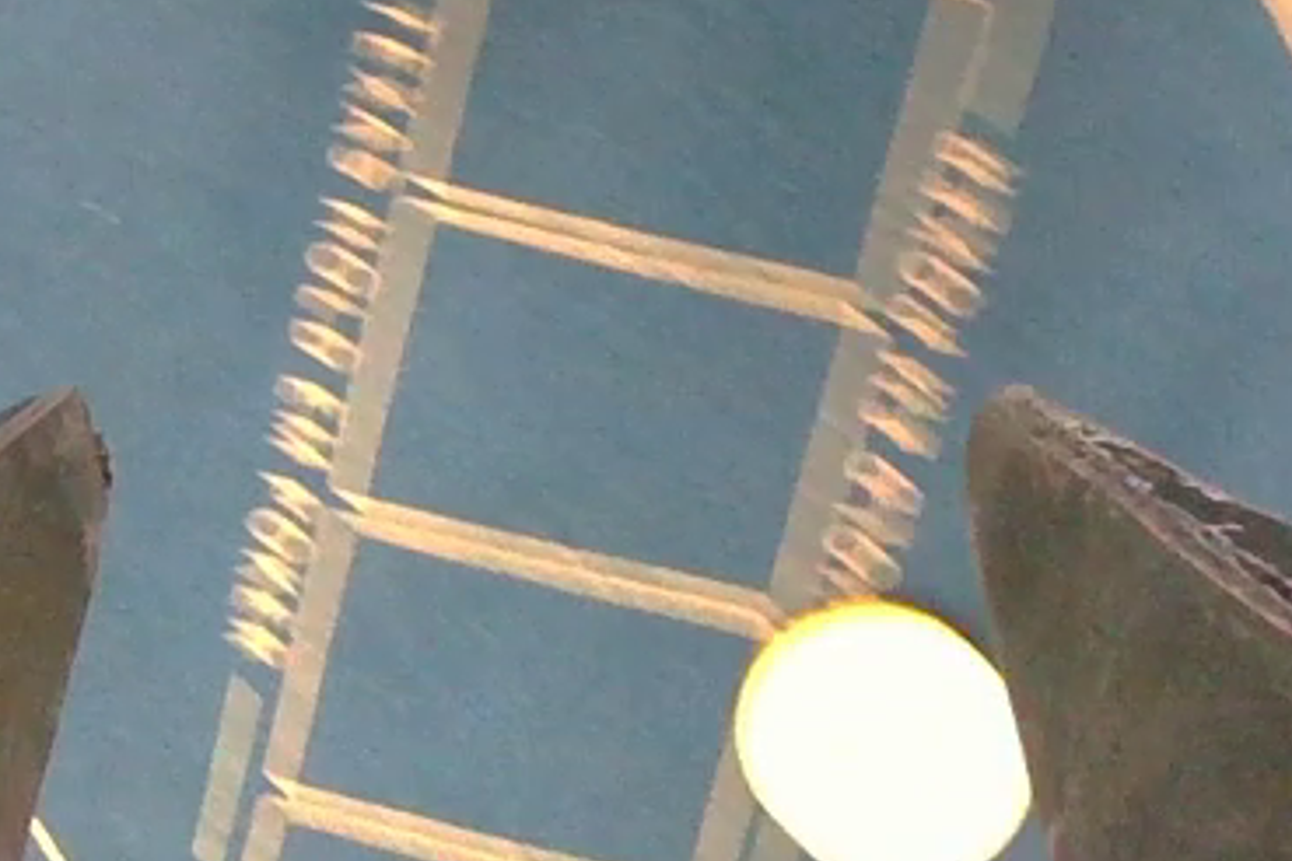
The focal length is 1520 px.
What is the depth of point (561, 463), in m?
0.29
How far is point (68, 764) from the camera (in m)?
0.31
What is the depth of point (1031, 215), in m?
0.28
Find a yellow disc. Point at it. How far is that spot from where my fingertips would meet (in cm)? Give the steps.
Where the fingertips would meet: at (528, 420), depth ≈ 14.9 cm
Yellow disc: at (877, 722), depth ≈ 28.7 cm
Forward = object depth − fingertip depth = 28.7 − 14.9 = 13.8 cm
Right of the fingertips ≈ 6.5 cm
Down from the fingertips ≈ 7.4 cm
Distance = √(forward² + right² + down²) = √(13.8² + 6.5² + 7.4²) = 17.0 cm
